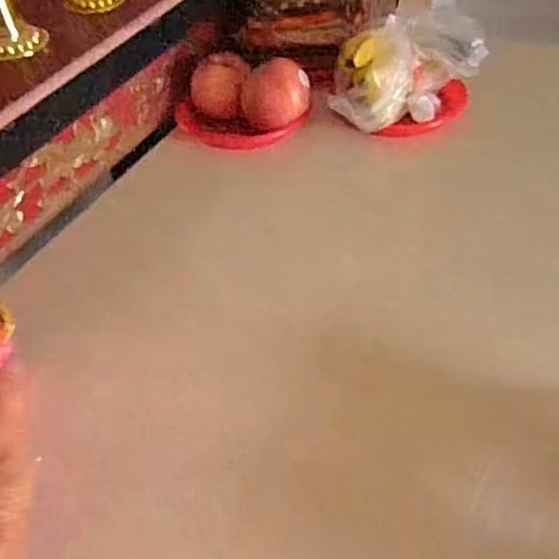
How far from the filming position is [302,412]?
0.51 meters

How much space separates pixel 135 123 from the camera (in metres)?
0.75

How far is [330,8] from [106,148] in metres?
0.32

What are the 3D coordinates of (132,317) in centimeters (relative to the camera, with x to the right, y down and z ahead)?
(-13.7, 3.5, 60.3)

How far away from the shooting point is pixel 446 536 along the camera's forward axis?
417mm

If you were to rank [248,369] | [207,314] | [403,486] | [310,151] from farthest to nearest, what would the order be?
[310,151] > [207,314] > [248,369] > [403,486]

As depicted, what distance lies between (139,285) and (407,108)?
1.208 feet

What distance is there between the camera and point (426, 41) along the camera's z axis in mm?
746

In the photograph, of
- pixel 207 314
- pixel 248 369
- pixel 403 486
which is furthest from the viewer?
pixel 207 314

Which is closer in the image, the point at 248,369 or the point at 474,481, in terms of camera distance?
the point at 474,481

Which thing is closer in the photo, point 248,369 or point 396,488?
point 396,488

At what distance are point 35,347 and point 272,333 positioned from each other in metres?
0.20

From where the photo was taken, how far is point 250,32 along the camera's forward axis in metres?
0.80

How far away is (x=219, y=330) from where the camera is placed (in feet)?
1.90

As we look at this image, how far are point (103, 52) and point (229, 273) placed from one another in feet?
0.80

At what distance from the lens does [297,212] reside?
2.271 feet

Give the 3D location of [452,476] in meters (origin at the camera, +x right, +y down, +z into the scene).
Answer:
(0.121, 0.137, 0.448)

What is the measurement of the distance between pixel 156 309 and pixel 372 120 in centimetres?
31.0

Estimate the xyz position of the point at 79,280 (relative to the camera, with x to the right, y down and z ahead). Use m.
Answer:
(-0.200, 0.001, 0.650)

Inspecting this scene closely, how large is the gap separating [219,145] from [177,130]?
0.06m

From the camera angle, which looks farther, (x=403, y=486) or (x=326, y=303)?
(x=326, y=303)

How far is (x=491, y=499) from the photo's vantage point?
43.5cm

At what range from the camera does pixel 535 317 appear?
56.1 centimetres
